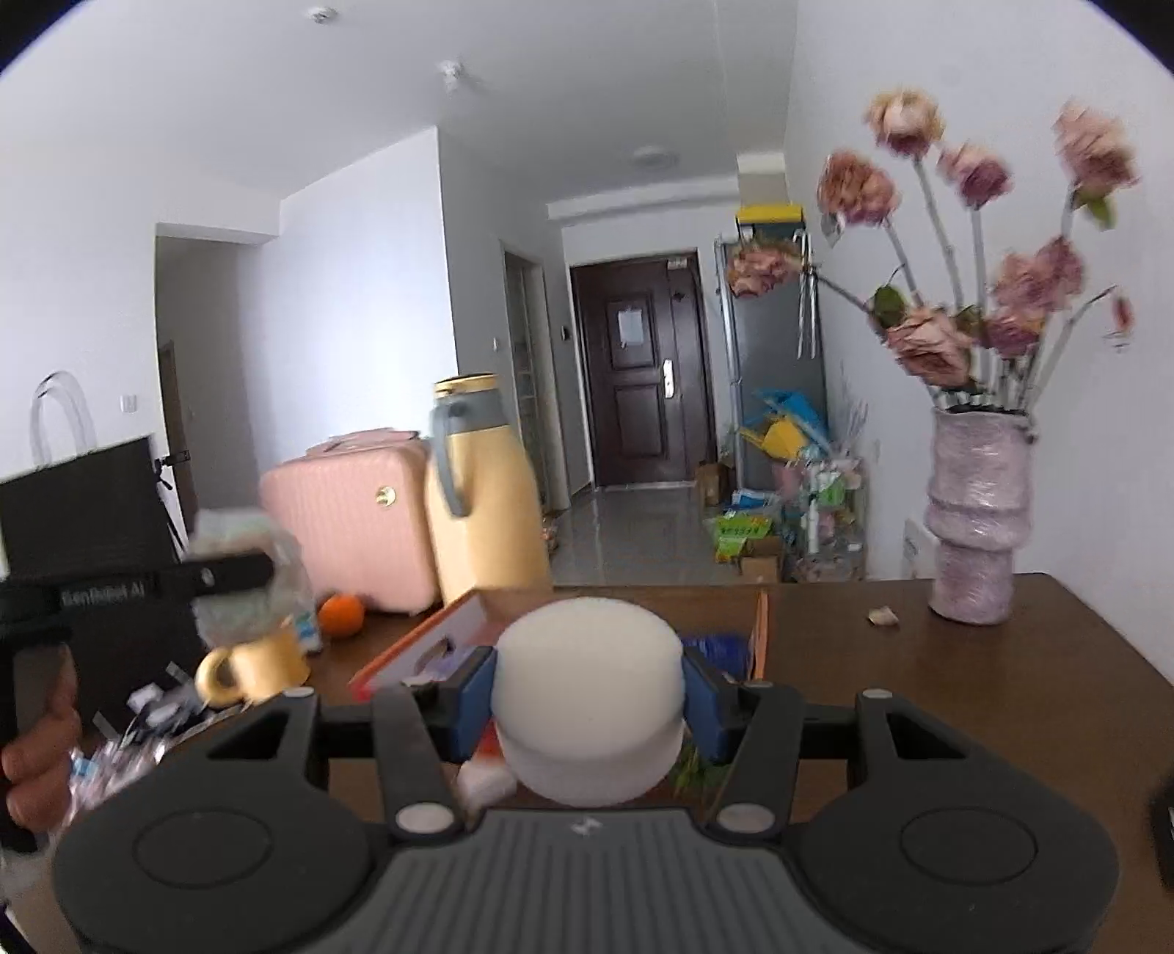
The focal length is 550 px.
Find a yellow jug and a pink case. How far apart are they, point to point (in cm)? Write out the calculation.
Yellow jug: at (485, 500), depth ≈ 60.7 cm
Pink case: at (345, 514), depth ≈ 70.4 cm
Gap in the image plane ≈ 21.9 cm
Depth gap = 70.4 − 60.7 = 9.7 cm
Straight-line distance = √(gap in the image plane² + depth gap²) = √(21.9² + 9.7²) = 24.0 cm
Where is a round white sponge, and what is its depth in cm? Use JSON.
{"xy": [588, 705], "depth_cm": 12.2}
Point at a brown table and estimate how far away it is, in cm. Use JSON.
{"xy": [918, 661], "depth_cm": 46.5}
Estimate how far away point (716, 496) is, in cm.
404.0
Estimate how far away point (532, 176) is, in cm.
353.0
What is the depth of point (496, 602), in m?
0.62
